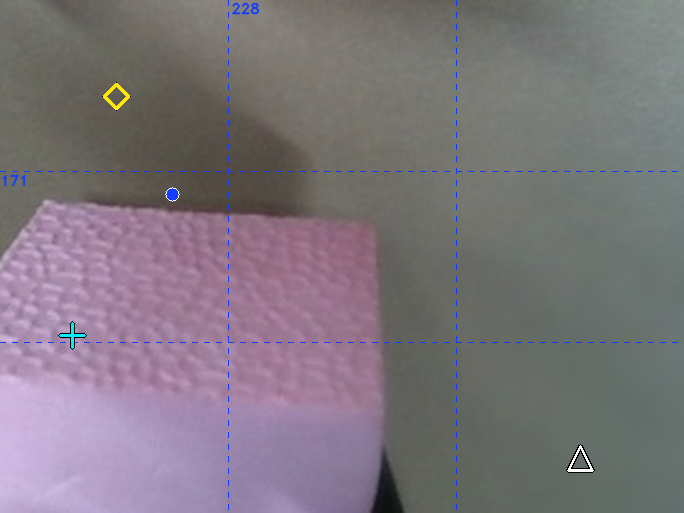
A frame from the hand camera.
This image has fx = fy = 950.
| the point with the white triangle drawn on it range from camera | 0.217 meters |
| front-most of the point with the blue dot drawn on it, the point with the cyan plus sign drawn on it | The point with the cyan plus sign drawn on it |
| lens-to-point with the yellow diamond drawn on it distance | 0.181 meters |
